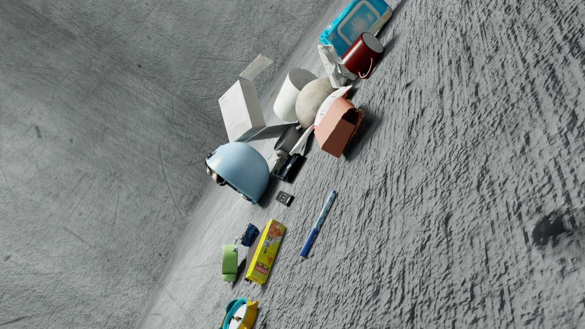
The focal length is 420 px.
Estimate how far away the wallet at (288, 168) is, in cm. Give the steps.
Opposite edges: (298, 153), (283, 180)
Real size ≈ 9.0 cm
Size in pixels = √((298 − 283)² + (180 − 153)²) = 31 px
Distance = focal length × real size ÷ size in pixels = 420 × 9.0 ÷ 31 = 121.9 cm
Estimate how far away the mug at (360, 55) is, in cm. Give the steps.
Opposite edges: (373, 35), (351, 73)
Real size ≈ 11.1 cm
Size in pixels = √((373 − 351)² + (73 − 35)²) = 44 px
Distance = focal length × real size ÷ size in pixels = 420 × 11.1 ÷ 44 = 106.0 cm
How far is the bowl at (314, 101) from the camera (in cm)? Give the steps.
Opposite edges: (328, 78), (298, 122)
Real size ≈ 16.5 cm
Size in pixels = √((328 − 298)² + (122 − 78)²) = 53 px
Distance = focal length × real size ÷ size in pixels = 420 × 16.5 ÷ 53 = 130.8 cm
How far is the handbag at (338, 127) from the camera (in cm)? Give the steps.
Opposite edges: (352, 102), (322, 150)
Real size ≈ 12.4 cm
Size in pixels = √((352 − 322)² + (150 − 102)²) = 57 px
Distance = focal length × real size ÷ size in pixels = 420 × 12.4 ÷ 57 = 91.4 cm
